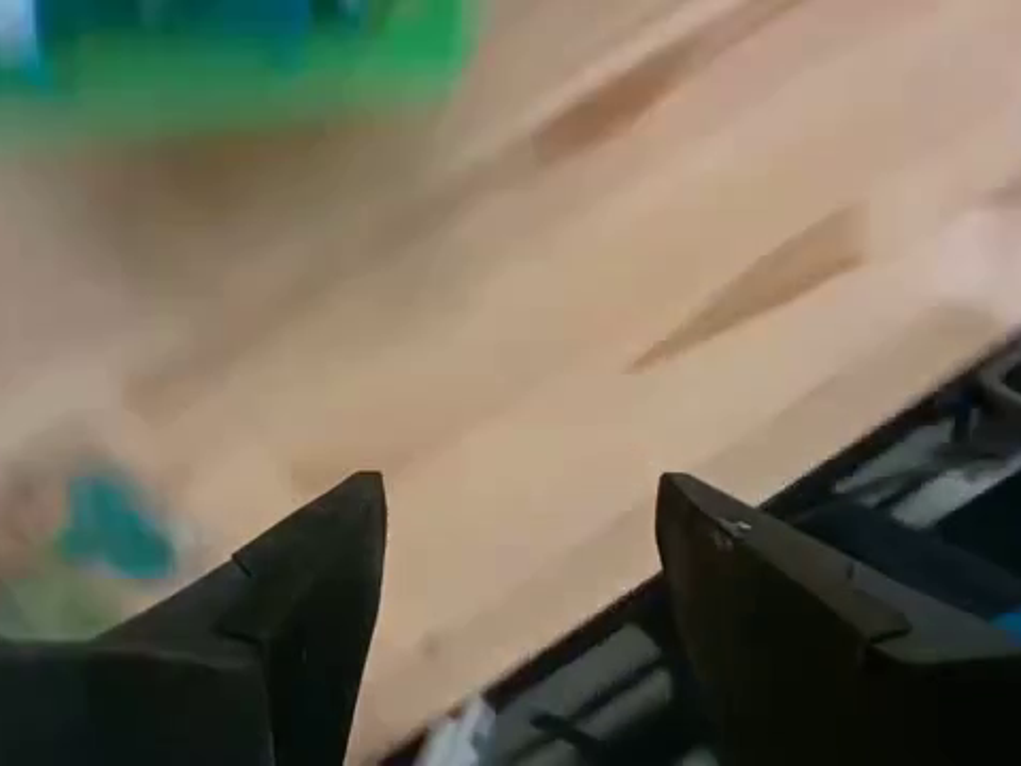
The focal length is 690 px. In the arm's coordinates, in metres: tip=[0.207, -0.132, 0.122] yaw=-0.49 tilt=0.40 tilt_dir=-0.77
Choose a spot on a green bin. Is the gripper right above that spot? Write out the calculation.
Green bin: at (143, 54)
Going straight down, the gripper lands at: (338, 275)
Offset right in the image ≈ -0.045 m
Offset up in the image ≈ 0.065 m
Image right, in the arm's axes = (cos(yaw), sin(yaw)) = (cos(-0.49), sin(-0.49)) = (0.882, -0.471)
Image up, in the arm's axes = (-sin(yaw), cos(yaw)) = (0.471, 0.882)
Move = offset right × image right + offset up × image up = -0.045 × (0.882, -0.471) + 0.065 × (0.471, 0.882) = (-0.009, 0.079) m
Goal = tip + move = (0.207, -0.132) + (-0.009, 0.079) = (0.198, -0.053) m
Distance to move = √((-0.009)² + 0.079²) = 0.080 m
Lined up (within 0.02 m)? 0.080 ≥ 0.02, so no
